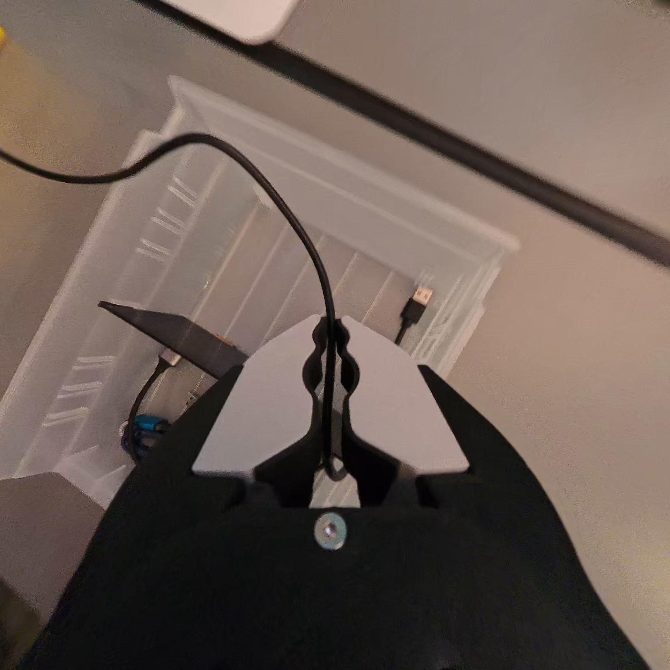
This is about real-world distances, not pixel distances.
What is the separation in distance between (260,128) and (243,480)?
17.5 centimetres

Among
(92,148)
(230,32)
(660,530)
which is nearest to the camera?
(660,530)

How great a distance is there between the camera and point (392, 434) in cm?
7.2

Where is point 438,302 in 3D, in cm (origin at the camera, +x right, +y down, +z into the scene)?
(8.5, -2.7, 23.1)

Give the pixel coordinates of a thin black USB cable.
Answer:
(290,217)

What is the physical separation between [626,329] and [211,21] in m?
0.453

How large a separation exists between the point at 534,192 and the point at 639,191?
7.4 cm

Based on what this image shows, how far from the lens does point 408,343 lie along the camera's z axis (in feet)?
0.771

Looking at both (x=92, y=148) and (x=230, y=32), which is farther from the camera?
(x=92, y=148)

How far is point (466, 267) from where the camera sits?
0.554ft

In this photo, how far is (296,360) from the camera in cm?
9.8

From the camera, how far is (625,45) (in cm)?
22.1

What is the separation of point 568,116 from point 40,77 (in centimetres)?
51.4

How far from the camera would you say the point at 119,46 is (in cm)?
28.6

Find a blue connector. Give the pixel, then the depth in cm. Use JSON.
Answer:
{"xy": [147, 422], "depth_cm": 25.0}

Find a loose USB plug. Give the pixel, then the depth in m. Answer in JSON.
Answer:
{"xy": [417, 304], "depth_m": 0.221}

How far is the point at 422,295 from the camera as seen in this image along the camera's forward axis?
231 mm

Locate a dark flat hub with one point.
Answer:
(174,329)

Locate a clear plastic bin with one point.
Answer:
[326, 203]

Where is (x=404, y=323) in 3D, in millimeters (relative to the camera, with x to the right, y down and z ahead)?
(56, -10, 228)

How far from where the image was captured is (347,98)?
25.2cm

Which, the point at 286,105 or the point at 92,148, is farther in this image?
the point at 92,148
